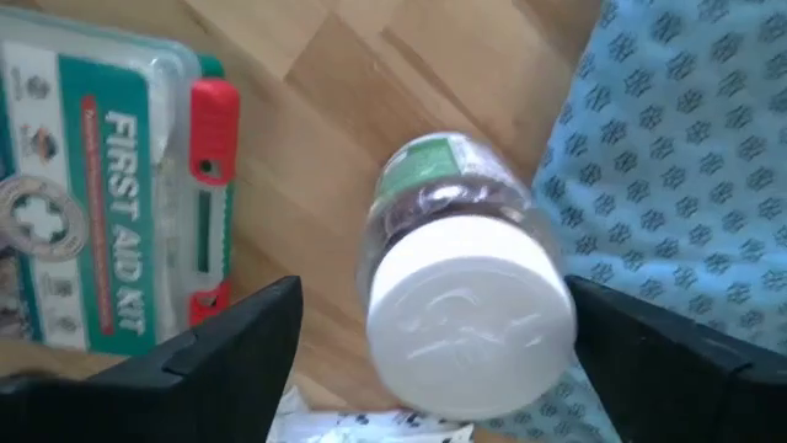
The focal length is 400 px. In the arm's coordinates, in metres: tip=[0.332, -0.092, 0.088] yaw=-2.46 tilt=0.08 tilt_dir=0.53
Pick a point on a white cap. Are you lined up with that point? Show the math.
White cap: pixel (471, 325)
Where the gripper would land: (439, 290)
Error right in the image ~ 0.008 m
Error up in the image ~ 0.002 m
Image right, in the arm's axes = (cos(yaw), sin(yaw)) = (cos(-2.46), sin(-2.46)) = (-0.777, -0.630)
Image up, in the arm's axes = (-sin(yaw), cos(yaw)) = (0.630, -0.777)
Move = error right * image right + error up * image up = 0.008 * (-0.777, -0.630) + 0.002 * (0.630, -0.777) = (-0.005, -0.007) m
Goal = tip + move = (0.332, -0.092) + (-0.005, -0.007) = (0.327, -0.099) m
Distance to move = sqrt((-0.005)**2 + (-0.007)**2) = 0.009 m
Lined up (within 0.02 m)? 0.009 < 0.02, so yes
